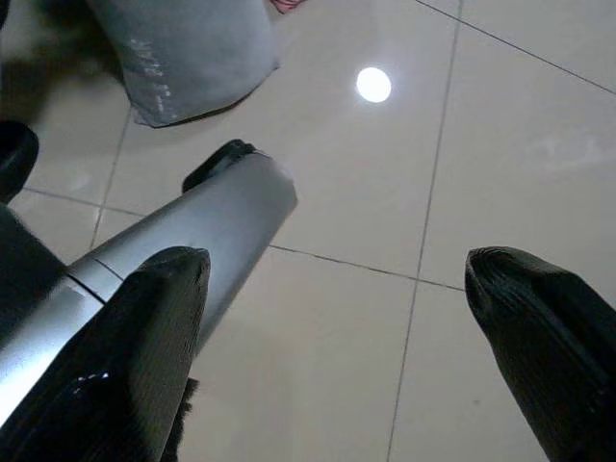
Input: What's the camera depth reading for point (158, 187)? Reply in plain English.
Output: Seen from the camera, point (158, 187) lies at a depth of 61.0 centimeters.
Input: Who's farther from the camera here, point (478, 122) or point (233, 257)? Reply in plain English.
Output: In this photo, of point (478, 122) and point (233, 257), the more distant one is point (478, 122).
Input: Estimate the distance between the camera and point (115, 123). Reply in plain English.
Output: In this image, the depth of point (115, 123) is roughly 60.0 centimeters.
Input: Depth estimate for point (502, 150), please. Reply in plain English.
Output: The camera sees point (502, 150) at a depth of 84.3 centimeters.
Input: Which has the larger depth value, point (411, 408) or point (141, 330)? Reply in plain English.
Output: Comparing point (141, 330) and point (411, 408), the more distant object is point (411, 408).
